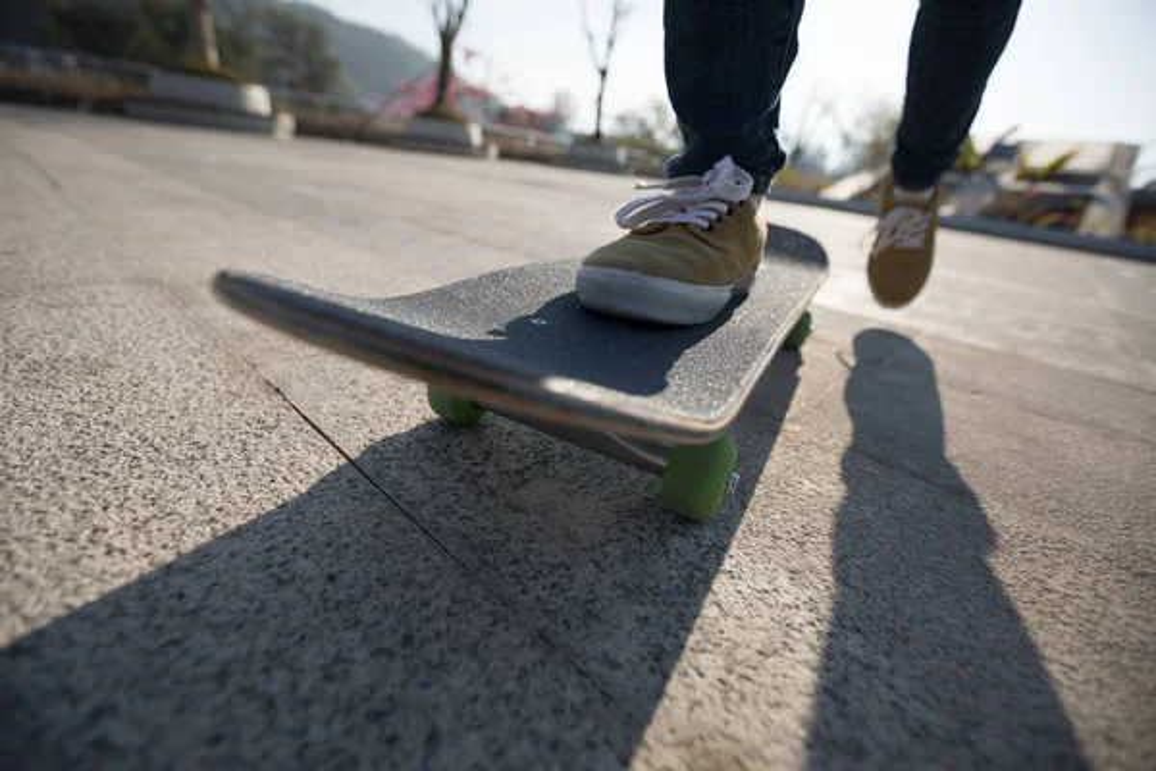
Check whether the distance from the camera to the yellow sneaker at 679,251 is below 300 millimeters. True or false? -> False
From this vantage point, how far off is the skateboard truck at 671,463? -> About 404 millimeters
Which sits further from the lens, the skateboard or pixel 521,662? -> The skateboard
